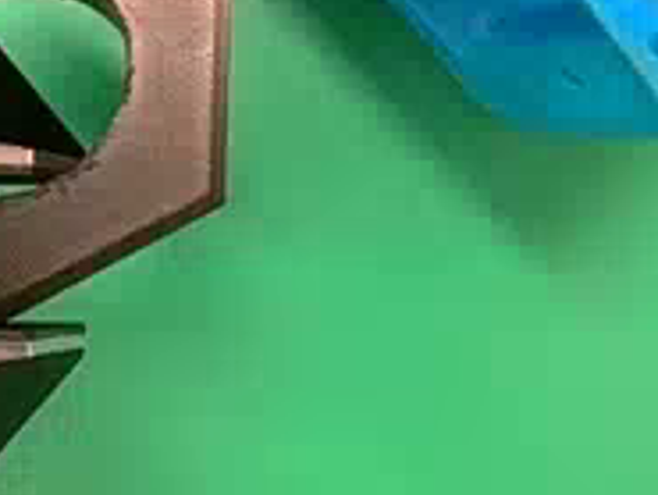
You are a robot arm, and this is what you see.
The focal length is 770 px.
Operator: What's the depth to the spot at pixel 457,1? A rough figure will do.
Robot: About 24 cm.
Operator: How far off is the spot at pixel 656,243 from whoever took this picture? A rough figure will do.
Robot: About 33 cm.
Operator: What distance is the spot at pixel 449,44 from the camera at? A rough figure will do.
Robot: About 26 cm.
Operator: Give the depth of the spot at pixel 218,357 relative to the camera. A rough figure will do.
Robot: About 28 cm.
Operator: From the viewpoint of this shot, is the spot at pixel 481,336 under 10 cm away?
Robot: No.
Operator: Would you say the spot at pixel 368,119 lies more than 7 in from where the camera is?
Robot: Yes.
